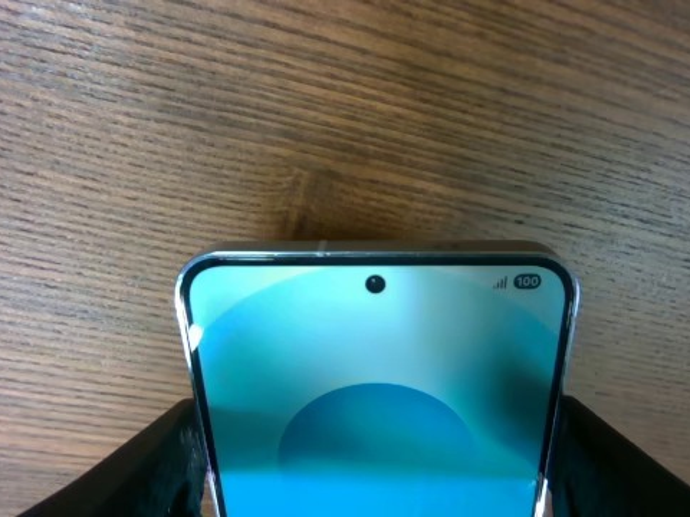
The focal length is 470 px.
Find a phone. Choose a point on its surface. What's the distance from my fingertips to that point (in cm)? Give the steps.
Where the fingertips would meet: at (373, 424), depth ≈ 9.5 cm
Phone: at (378, 349), depth ≈ 8.4 cm
Forward = object depth − fingertip depth = 8.4 − 9.5 = -1.1 cm
Right of the fingertips ≈ 0.1 cm
Down from the fingertips ≈ -1.7 cm
Distance = √(forward² + right² + down²) = √((-1.1)² + 0.1² + (-1.7)²) = 2.0 cm
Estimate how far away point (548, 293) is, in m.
0.081
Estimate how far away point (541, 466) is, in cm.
9.4
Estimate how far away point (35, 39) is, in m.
0.085
